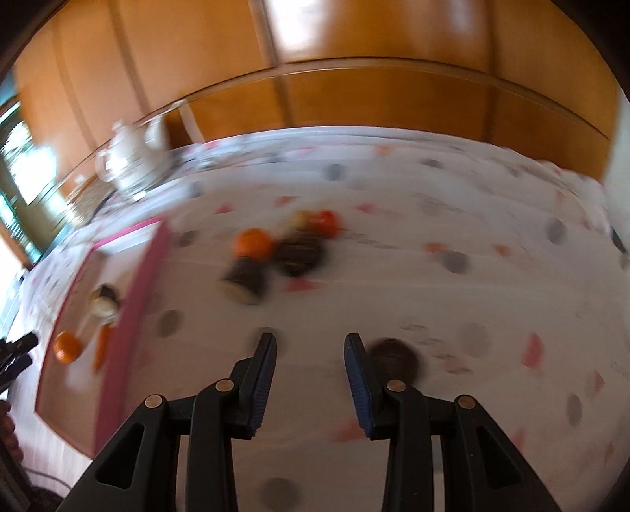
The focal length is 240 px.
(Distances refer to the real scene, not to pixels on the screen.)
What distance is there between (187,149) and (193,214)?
0.983 feet

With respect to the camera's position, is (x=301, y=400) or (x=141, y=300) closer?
(x=301, y=400)

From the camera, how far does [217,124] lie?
43.3 centimetres

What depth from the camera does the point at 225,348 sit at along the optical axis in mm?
181

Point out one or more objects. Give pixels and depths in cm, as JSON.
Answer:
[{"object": "tray", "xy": [138, 292], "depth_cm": 20.9}, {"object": "orange blob", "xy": [254, 243], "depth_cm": 21.3}]

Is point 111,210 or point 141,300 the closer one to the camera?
point 141,300

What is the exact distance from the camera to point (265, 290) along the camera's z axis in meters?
0.214

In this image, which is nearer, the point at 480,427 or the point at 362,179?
the point at 480,427

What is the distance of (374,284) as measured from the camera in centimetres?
20.2

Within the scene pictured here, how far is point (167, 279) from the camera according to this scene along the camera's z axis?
240mm

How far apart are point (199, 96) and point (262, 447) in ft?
1.966

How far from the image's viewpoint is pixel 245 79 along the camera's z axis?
1.130ft

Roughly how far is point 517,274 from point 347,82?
39.0 cm

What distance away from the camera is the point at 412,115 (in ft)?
1.094

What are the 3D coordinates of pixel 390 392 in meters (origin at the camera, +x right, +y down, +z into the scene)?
(0.027, 0.039, 0.072)

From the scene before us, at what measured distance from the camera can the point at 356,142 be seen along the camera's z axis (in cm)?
32.5

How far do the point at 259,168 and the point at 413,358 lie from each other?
32.1 centimetres

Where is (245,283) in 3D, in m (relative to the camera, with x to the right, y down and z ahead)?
(-0.051, 0.007, 0.186)
